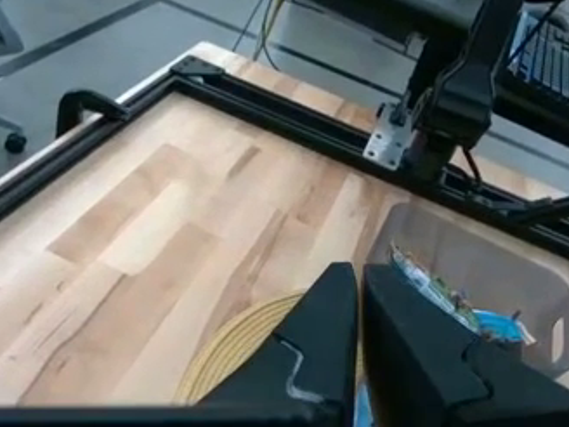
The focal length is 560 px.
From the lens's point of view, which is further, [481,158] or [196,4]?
[196,4]

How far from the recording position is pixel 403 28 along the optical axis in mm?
1001

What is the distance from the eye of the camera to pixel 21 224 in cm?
53.8

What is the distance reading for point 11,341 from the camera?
0.449m

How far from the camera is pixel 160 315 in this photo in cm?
50.3

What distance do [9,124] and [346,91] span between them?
1625 mm

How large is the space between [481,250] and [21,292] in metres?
0.438

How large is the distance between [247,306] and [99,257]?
0.145 meters

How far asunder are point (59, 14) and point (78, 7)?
14.4 centimetres

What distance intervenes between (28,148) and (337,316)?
6.615 ft

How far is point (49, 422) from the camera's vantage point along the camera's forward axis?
0.117 feet

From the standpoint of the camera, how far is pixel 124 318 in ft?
1.609

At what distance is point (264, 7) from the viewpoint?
334.3 cm

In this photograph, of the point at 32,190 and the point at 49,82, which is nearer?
the point at 32,190

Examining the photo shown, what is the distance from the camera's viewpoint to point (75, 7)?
273.8 centimetres

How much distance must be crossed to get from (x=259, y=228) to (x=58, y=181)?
8.51 inches

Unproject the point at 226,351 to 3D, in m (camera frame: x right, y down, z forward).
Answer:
(-0.049, 0.118, 0.491)

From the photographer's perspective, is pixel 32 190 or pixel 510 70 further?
pixel 510 70

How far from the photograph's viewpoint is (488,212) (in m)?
0.734

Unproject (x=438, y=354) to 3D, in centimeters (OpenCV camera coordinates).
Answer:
(1.9, 1.7, 6.9)

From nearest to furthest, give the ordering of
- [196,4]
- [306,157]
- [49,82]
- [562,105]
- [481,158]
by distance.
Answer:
[306,157] < [481,158] < [562,105] < [49,82] < [196,4]

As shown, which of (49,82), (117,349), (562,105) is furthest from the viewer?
(49,82)

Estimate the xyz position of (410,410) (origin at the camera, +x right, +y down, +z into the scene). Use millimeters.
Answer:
(16, 25, 72)
